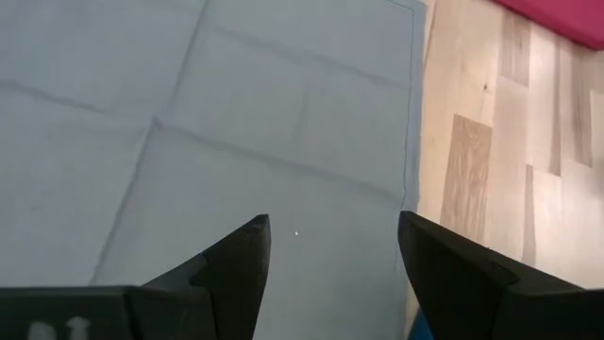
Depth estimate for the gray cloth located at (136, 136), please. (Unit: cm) Estimated at 24.0 cm.
